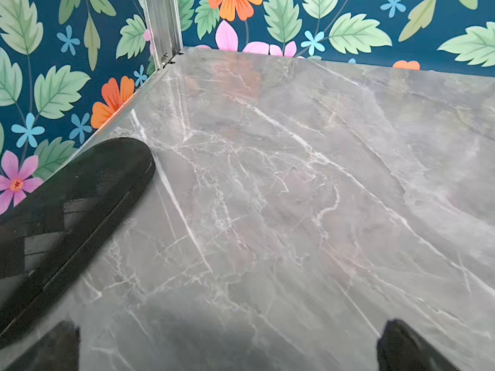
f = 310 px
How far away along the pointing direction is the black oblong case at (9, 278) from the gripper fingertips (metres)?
Around 0.061 metres to go.
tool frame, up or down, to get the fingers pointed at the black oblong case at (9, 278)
Move the gripper down.
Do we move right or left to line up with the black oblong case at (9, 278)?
Left, that's it.
